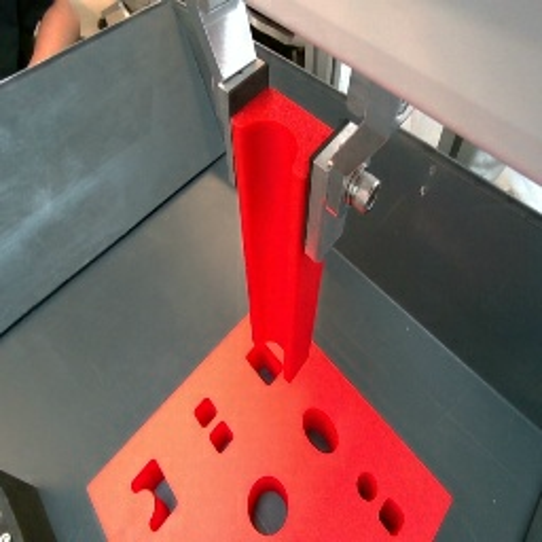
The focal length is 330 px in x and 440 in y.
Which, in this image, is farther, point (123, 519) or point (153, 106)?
point (153, 106)

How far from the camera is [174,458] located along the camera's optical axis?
300 millimetres

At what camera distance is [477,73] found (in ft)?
0.201

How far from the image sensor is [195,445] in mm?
304

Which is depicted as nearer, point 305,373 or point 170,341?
point 305,373

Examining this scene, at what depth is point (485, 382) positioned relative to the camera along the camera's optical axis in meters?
0.368

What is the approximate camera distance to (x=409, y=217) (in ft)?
1.138

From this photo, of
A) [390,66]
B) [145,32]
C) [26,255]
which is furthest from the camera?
[145,32]

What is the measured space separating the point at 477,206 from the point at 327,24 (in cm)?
26.5

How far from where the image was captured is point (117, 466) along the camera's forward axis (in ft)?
0.979

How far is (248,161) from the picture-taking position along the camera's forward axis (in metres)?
0.134

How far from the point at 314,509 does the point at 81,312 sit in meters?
0.345

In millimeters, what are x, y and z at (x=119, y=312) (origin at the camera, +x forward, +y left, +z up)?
(434, 191, -41)

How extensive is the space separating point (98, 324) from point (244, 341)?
0.683ft

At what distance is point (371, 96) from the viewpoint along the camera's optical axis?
9.8 cm

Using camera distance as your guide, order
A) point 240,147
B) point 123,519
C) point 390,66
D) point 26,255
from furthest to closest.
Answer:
1. point 26,255
2. point 123,519
3. point 240,147
4. point 390,66

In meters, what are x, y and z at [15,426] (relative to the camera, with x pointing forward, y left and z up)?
(0.370, 0.282, -0.132)

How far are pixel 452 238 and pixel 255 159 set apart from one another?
0.864ft

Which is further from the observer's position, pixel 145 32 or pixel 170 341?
pixel 145 32

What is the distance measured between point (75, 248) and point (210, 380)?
27.0 cm

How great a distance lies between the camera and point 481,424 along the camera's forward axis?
0.348m

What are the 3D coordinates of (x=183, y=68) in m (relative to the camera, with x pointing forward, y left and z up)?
(0.543, 0.135, 0.251)

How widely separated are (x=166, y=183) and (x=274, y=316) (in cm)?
37.9
